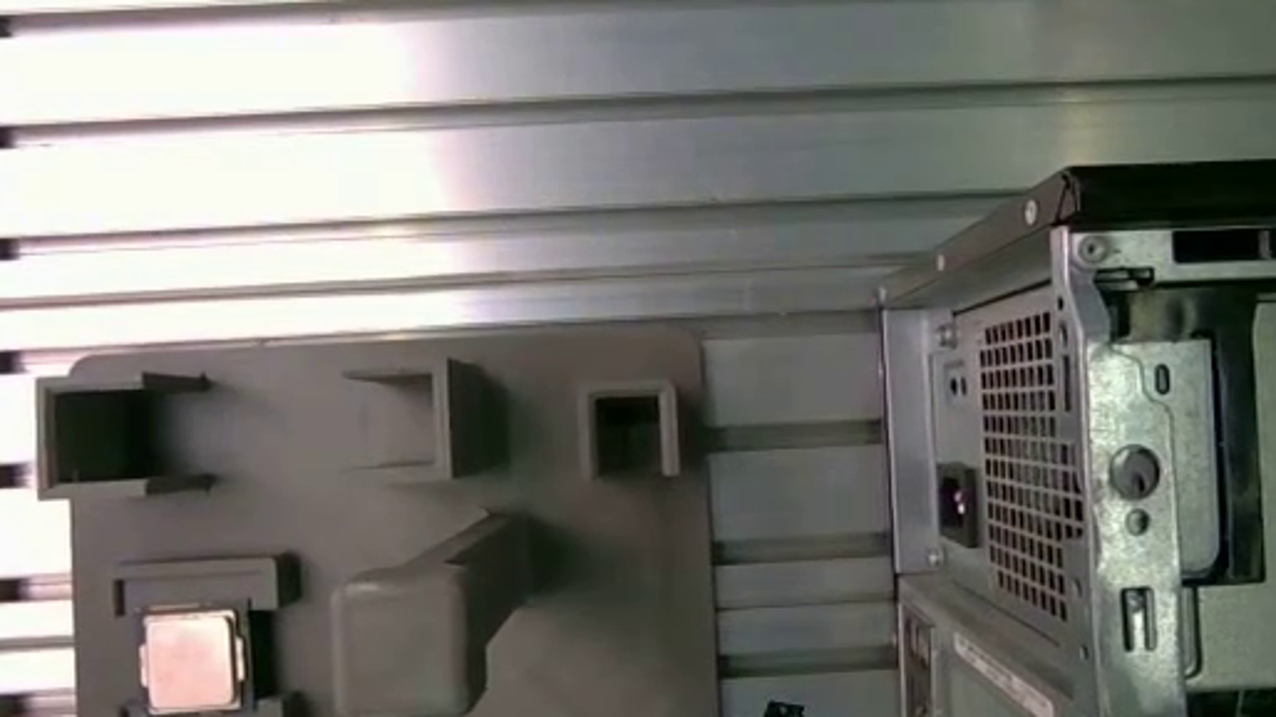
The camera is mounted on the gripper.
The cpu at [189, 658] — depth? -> 32.3 cm
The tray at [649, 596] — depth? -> 34.2 cm
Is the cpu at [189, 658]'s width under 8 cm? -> yep
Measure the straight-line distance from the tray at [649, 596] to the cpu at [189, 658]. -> 15.4 cm
